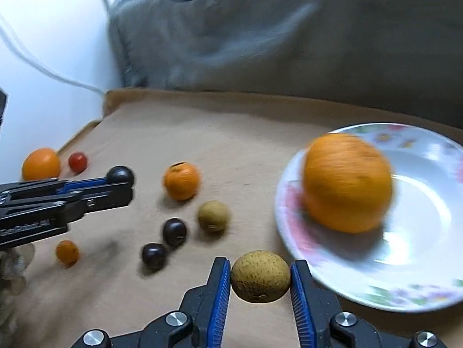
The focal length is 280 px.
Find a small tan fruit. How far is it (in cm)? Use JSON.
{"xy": [258, 275], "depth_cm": 11.2}
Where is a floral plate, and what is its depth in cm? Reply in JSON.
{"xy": [441, 238], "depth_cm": 17.1}
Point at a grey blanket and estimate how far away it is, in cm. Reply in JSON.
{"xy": [444, 43], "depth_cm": 18.2}
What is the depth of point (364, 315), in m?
0.15
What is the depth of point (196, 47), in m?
0.33
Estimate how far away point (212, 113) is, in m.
0.37
